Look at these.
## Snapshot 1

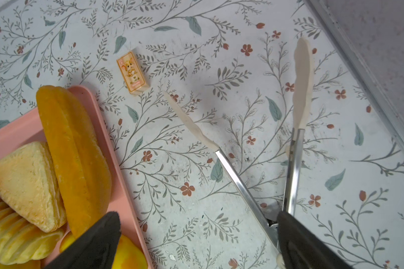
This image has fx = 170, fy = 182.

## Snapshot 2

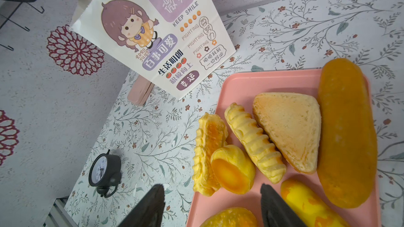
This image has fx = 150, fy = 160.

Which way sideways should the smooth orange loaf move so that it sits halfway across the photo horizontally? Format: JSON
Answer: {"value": "left"}
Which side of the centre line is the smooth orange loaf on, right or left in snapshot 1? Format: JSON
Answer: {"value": "left"}
